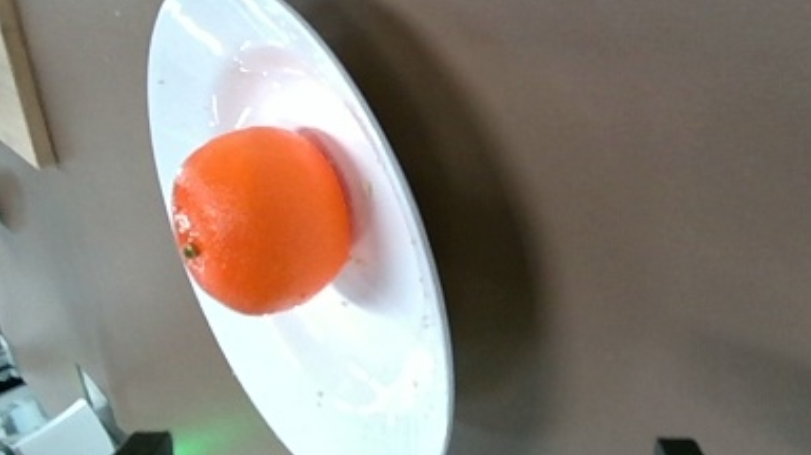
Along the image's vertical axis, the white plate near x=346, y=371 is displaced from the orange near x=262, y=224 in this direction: down.
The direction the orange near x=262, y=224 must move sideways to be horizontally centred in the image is right.
